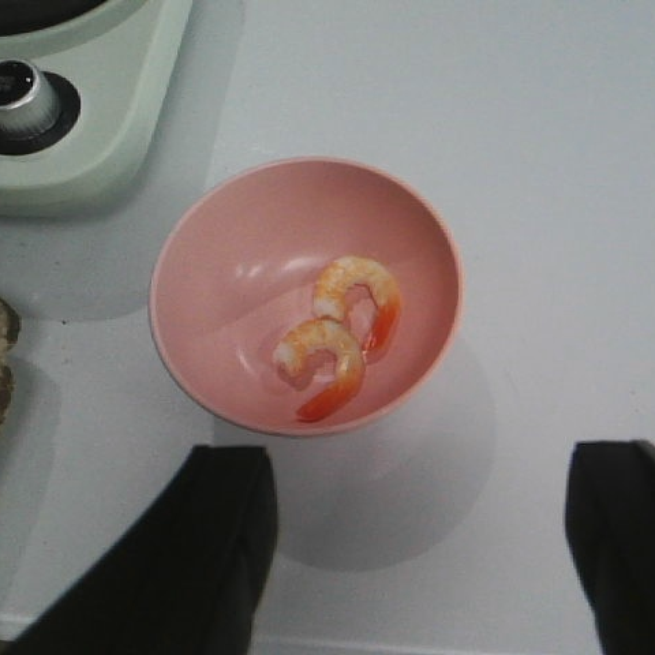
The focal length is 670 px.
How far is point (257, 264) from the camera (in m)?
0.34
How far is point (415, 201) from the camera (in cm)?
31.3
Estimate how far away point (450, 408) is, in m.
0.33
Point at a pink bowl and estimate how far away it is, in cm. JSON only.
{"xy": [242, 259], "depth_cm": 33.0}
